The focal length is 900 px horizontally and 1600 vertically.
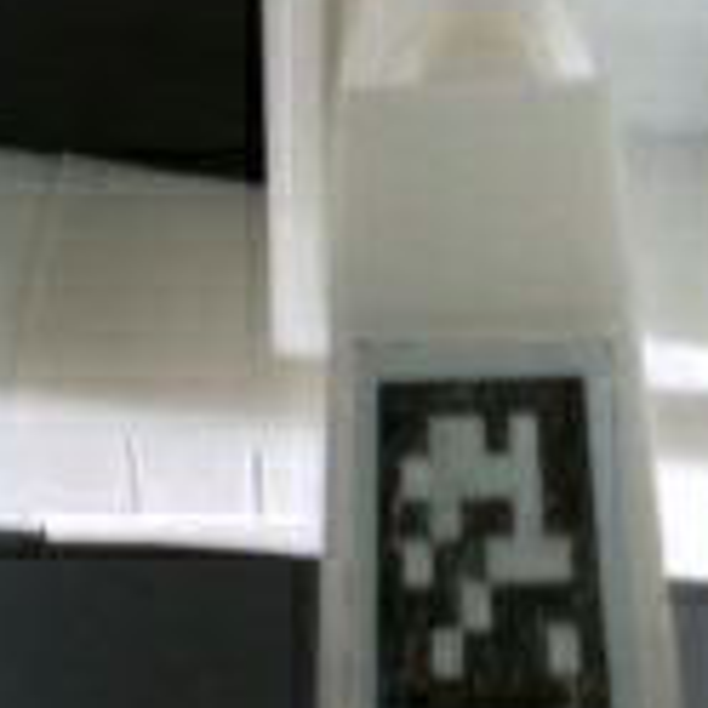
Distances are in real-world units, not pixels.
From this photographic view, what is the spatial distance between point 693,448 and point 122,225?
9.3 centimetres

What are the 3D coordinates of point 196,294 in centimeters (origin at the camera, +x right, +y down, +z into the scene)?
(-2.4, -0.5, 14.1)

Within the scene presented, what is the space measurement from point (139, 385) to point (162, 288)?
0.011m

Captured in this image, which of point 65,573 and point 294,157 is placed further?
point 65,573

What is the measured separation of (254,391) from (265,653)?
0.095 m

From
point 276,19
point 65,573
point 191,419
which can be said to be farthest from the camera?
point 65,573

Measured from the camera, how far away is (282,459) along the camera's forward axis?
14.0cm

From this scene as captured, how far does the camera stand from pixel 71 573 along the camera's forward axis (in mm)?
210

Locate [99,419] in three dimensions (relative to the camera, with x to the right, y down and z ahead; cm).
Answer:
(-3.7, 0.6, 13.6)

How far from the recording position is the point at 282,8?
116 mm

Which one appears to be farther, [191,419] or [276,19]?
[191,419]

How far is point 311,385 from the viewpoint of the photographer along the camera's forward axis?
13.8 cm

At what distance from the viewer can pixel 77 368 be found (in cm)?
13.5

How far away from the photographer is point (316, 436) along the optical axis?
5.41 inches

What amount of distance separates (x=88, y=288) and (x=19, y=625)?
0.096 meters

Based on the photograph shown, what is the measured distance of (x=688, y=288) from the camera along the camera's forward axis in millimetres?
137

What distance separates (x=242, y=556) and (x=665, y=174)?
0.106 metres

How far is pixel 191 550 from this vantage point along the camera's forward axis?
205mm

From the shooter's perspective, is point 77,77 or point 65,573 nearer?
point 77,77

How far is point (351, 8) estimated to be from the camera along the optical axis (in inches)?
4.89

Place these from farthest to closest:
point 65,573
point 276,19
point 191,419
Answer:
1. point 65,573
2. point 191,419
3. point 276,19

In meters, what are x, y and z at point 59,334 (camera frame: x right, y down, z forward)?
(-0.043, -0.001, 0.138)
